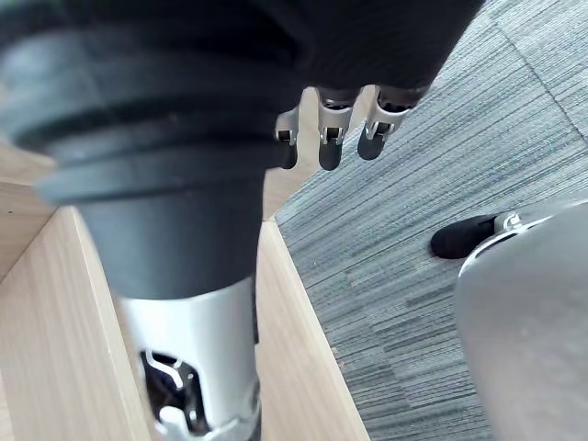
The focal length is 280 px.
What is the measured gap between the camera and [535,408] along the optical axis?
0.435ft

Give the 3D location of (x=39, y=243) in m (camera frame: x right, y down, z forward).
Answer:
(-0.341, 0.018, 0.380)

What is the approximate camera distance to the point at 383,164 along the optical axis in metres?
0.604

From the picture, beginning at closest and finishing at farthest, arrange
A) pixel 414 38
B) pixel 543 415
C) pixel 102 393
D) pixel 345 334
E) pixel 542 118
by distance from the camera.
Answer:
pixel 414 38 < pixel 543 415 < pixel 102 393 < pixel 542 118 < pixel 345 334

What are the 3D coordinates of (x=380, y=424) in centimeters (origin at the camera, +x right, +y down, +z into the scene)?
(20.4, 41.4, 58.9)

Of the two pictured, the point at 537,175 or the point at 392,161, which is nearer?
the point at 537,175

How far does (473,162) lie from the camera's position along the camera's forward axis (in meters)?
0.519

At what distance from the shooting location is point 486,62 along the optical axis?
50.9 cm

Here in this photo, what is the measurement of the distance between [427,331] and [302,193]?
1.349 ft

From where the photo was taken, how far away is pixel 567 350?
12.4 cm

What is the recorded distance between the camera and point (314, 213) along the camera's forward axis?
26.94 inches

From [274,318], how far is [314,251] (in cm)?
18.8

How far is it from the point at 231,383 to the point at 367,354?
0.628 m

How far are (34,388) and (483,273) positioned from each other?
1.882 feet

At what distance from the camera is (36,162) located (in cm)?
28.8

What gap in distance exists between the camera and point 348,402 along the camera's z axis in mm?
605

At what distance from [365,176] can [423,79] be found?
567 millimetres

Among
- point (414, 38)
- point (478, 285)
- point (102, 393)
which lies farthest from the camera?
point (102, 393)

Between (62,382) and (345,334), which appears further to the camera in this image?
(345,334)

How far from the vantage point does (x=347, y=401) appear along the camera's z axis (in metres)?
0.605

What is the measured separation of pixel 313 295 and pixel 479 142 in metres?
0.467

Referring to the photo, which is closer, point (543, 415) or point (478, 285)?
point (543, 415)

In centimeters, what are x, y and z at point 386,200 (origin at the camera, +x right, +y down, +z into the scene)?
(21.8, -6.6, 59.9)
